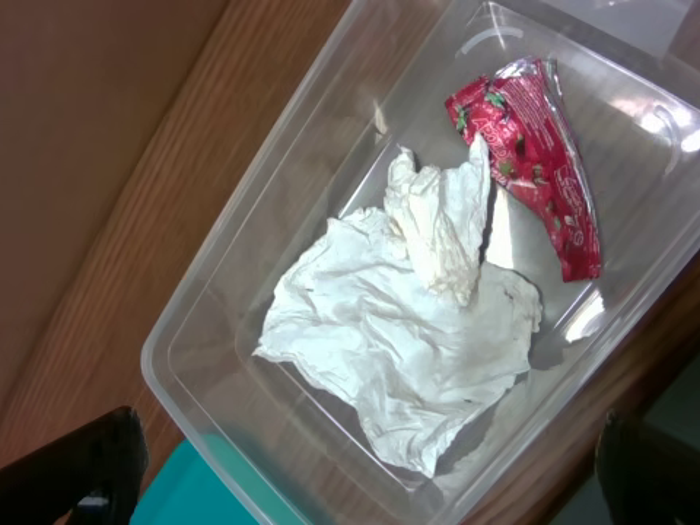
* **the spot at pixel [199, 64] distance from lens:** 0.407 meters
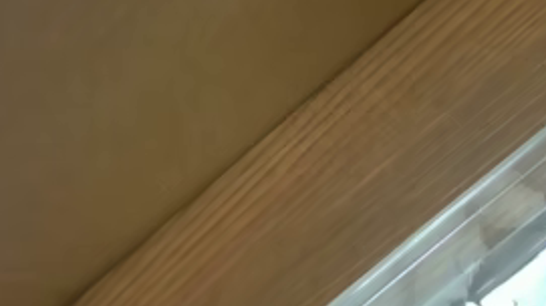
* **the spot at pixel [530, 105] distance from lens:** 0.380 meters
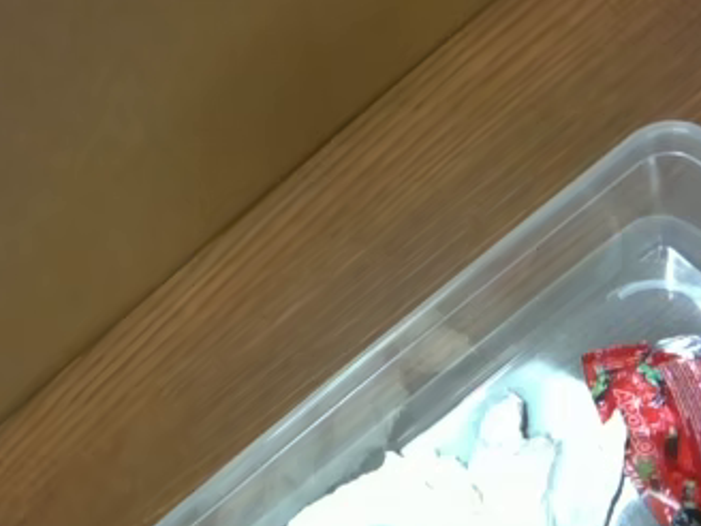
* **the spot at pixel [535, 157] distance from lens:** 0.408 meters
